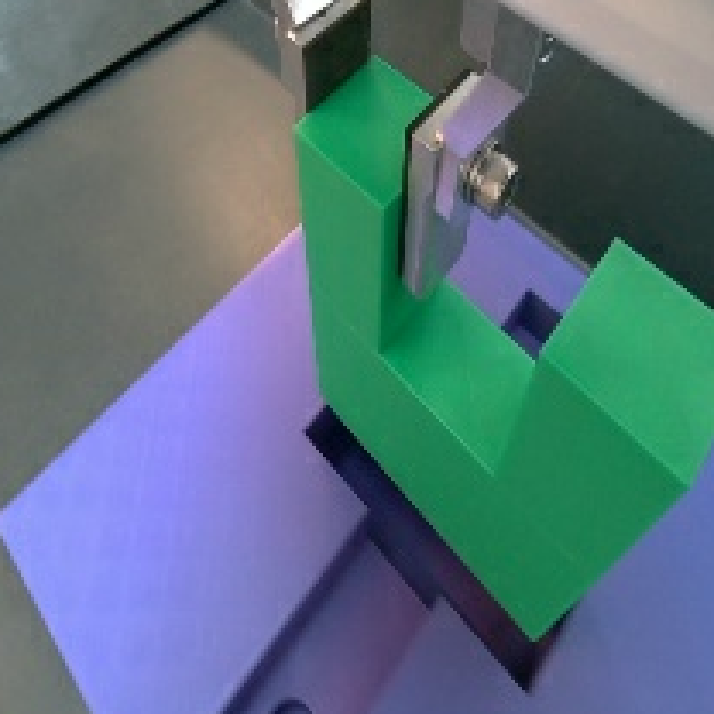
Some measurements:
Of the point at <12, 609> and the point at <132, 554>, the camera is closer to the point at <132, 554>.
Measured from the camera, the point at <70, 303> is 12.0 in away.
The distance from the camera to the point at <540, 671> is 7.1 in.
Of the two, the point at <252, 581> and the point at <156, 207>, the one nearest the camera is the point at <252, 581>.
